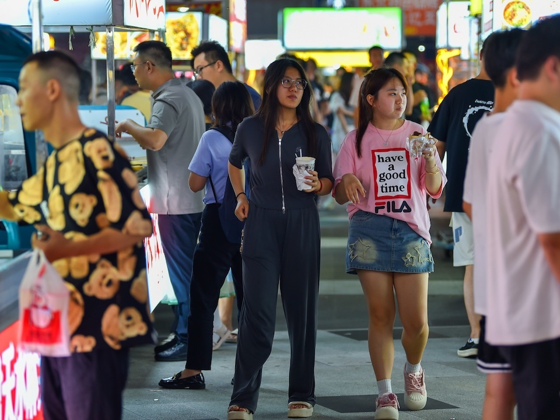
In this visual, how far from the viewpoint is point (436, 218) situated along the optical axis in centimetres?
2833

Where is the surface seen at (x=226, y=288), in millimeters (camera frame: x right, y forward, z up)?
(-404, 13817, -587)

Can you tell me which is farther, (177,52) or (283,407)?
(177,52)

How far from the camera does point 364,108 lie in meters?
10.3

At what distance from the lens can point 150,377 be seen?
475 inches

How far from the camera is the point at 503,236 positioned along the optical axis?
570 centimetres

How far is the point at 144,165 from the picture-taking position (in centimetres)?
1664

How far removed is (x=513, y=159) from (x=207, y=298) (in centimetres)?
627

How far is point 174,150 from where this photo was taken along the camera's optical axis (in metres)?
13.1

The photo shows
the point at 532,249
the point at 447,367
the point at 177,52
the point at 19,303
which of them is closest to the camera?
the point at 532,249

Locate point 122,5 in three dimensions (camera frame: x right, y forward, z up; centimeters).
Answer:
(-104, 1220, 135)

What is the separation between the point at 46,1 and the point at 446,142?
9.29ft

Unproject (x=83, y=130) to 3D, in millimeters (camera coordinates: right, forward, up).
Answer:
(-660, 6184, 267)

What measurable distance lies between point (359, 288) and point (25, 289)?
13.4 metres

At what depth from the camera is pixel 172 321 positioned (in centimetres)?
1602

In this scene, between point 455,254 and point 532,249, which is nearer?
point 532,249

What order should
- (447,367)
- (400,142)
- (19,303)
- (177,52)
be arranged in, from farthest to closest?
1. (177,52)
2. (447,367)
3. (400,142)
4. (19,303)

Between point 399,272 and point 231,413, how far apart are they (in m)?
1.20

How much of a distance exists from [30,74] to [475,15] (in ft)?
54.6

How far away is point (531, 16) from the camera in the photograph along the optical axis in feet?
52.9

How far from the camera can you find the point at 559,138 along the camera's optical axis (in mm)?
5369

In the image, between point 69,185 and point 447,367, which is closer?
point 69,185

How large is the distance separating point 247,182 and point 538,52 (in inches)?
198
